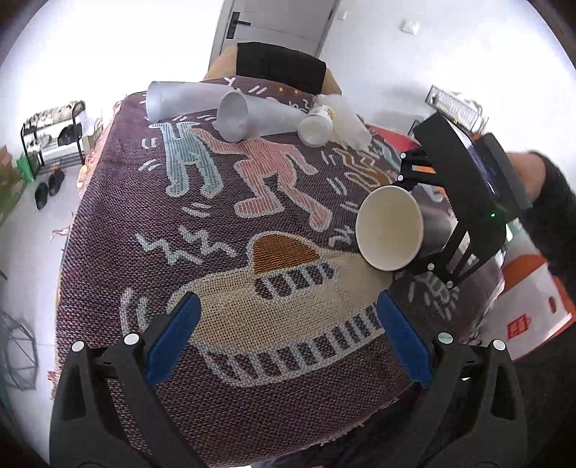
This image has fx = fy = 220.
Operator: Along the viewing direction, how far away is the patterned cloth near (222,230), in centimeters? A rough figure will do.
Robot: 21 centimeters.
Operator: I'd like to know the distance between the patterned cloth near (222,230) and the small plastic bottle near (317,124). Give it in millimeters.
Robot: 265 millimeters.
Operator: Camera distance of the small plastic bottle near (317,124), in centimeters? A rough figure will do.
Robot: 36 centimeters.
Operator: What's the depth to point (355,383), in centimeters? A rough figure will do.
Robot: 14 centimeters.
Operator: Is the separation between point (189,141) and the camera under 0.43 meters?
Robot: Yes.
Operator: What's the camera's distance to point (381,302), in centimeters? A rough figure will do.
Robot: 11 centimeters.
